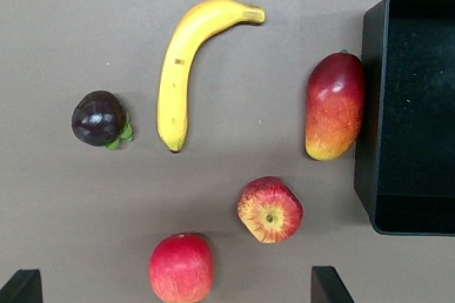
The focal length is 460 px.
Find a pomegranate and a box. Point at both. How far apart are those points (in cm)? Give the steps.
Pomegranate: pixel (180, 268), depth: about 49.7 cm
Box: pixel (370, 113), depth: about 46.5 cm
Offset in the image plane: about 26.0 cm
Depth offset = 49.7 - 46.5 = 3.2 cm
Straight-line distance = sqrt(offset in the image plane^2 + depth offset^2) = sqrt(26.0^2 + 3.2^2) = 26.2 cm
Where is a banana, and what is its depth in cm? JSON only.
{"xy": [180, 60], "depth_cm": 49.5}
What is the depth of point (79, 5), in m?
0.53
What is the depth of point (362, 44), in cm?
51.9
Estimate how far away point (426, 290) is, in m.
0.56
